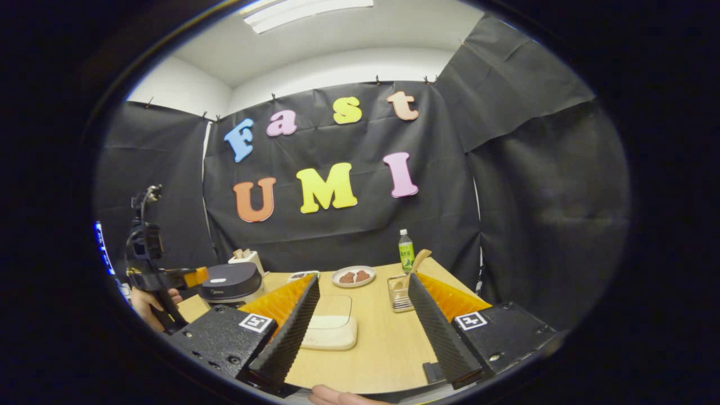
Point [437, 221] appears at a camera distance of 1000 millimetres.
By my estimate, point [429, 139] is 1037 millimetres from the camera.
The distance between the lens and point [246, 89] is 1142 millimetres.
From the lens, point [226, 161] is about 913 millimetres away.
Seen from the camera, point [275, 86] lies at a depth of 1152 millimetres.
The picture puts point [280, 169] at a depth of 1039 millimetres.
